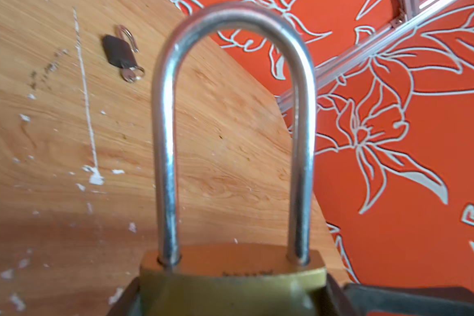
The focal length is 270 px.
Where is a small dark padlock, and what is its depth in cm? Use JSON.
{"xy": [118, 50], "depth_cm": 27.9}
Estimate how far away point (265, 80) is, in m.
0.76
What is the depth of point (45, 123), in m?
0.19
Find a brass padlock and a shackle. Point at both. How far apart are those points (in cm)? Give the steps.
Brass padlock: pixel (229, 298), depth ≈ 7.6 cm
Shackle: pixel (248, 16), depth ≈ 7.0 cm
Offset across the image ≈ 7.1 cm
Depth offset = 7.6 - 7.0 = 0.6 cm
Straight-line distance = sqrt(offset across the image^2 + depth offset^2) = sqrt(7.1^2 + 0.6^2) = 7.1 cm
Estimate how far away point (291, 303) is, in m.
0.08
